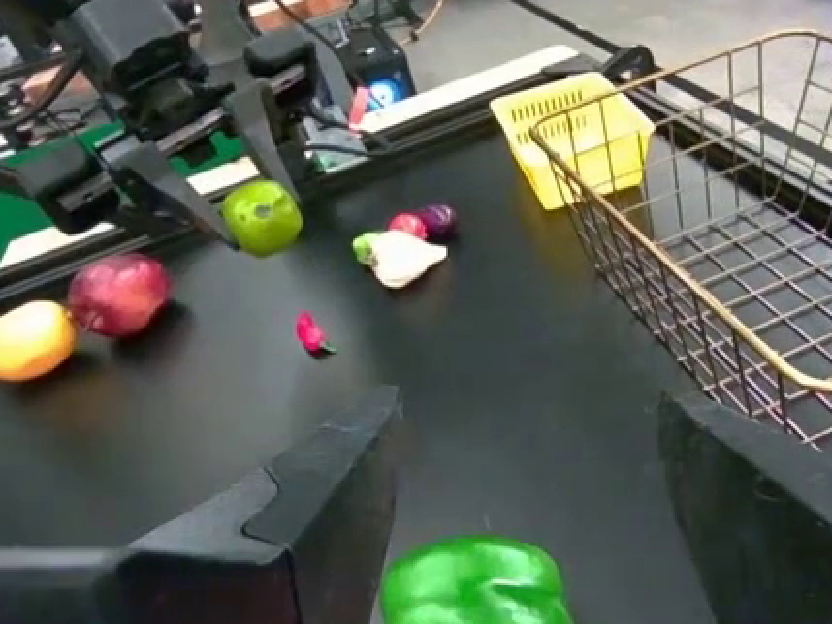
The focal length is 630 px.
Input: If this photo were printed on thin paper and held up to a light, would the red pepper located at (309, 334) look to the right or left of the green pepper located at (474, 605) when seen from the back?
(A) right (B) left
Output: (A)
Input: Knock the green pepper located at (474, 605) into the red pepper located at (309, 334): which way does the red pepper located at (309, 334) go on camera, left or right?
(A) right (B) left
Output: (B)
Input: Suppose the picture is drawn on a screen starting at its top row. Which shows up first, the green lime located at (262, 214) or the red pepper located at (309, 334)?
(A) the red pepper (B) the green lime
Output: (B)
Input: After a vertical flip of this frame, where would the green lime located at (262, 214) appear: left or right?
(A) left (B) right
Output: (A)
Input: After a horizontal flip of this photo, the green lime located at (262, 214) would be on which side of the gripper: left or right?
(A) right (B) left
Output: (A)
